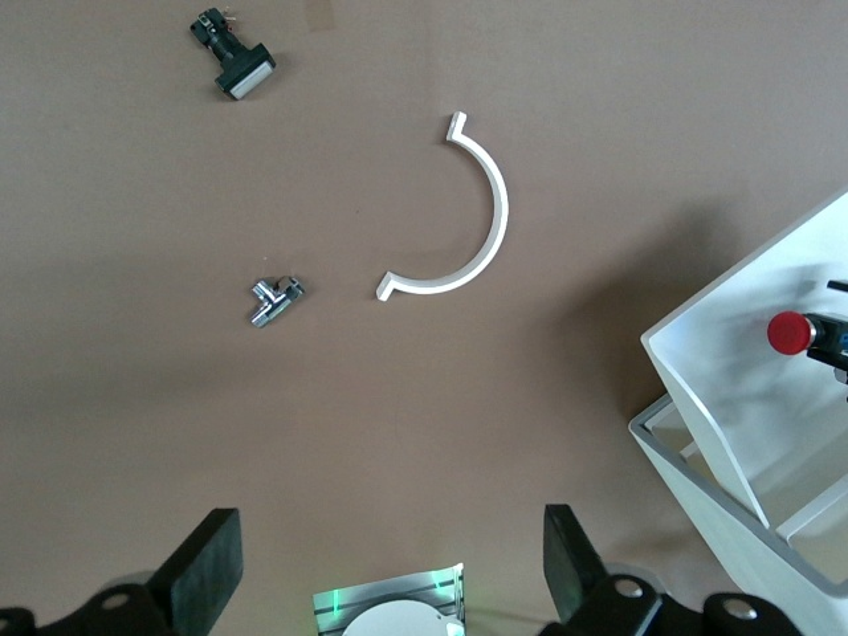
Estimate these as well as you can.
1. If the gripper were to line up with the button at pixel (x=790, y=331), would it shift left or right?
Right.
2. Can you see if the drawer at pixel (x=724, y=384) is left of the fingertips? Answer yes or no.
No.
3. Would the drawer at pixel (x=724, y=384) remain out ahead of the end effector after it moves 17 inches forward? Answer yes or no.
No.
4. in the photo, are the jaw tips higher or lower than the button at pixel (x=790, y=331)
Lower.
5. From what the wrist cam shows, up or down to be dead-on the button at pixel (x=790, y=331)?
Up.
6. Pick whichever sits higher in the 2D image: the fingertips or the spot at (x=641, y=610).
The fingertips.
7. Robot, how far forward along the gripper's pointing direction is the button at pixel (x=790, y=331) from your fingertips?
Approx. 11.3 inches.
